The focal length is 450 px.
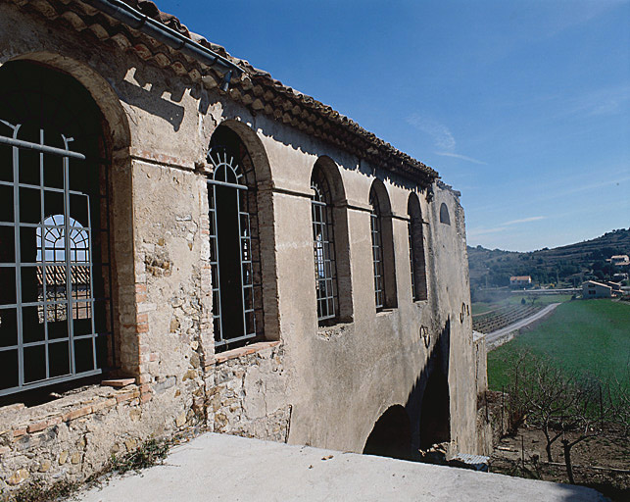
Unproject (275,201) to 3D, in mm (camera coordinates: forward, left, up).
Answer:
(5809, 501, 632)

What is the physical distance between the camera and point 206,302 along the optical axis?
4578mm

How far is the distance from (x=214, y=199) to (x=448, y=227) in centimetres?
957

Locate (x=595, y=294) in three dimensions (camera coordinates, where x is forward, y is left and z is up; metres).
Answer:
(78.50, -48.40, -7.53)

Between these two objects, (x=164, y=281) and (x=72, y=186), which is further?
(x=72, y=186)

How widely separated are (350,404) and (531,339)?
155 feet

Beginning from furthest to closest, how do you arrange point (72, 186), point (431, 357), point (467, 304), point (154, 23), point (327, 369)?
point (467, 304)
point (431, 357)
point (72, 186)
point (327, 369)
point (154, 23)

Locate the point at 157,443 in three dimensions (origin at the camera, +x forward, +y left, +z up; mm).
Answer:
(3922, 1361, -1661)

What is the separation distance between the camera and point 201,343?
4480mm

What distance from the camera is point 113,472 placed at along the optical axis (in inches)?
138

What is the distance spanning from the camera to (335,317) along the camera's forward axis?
25.2 ft

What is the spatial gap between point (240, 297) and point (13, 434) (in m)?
3.77

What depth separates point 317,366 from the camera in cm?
638

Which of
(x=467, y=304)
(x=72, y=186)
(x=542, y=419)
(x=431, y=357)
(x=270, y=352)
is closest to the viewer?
(x=270, y=352)

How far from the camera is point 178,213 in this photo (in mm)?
4375

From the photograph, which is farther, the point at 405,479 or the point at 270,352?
the point at 270,352

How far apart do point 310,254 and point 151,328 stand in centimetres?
285

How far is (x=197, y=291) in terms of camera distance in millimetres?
4496

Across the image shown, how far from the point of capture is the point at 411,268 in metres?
11.1

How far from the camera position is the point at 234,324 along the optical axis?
666cm

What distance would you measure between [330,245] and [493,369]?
33.9 m

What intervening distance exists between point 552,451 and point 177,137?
19.7 m

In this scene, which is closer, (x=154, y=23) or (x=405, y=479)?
(x=405, y=479)
